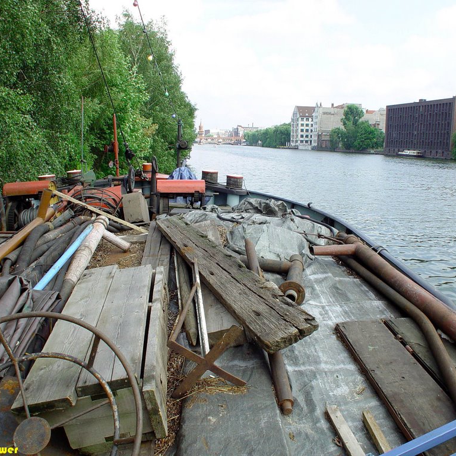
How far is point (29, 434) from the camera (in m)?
1.69
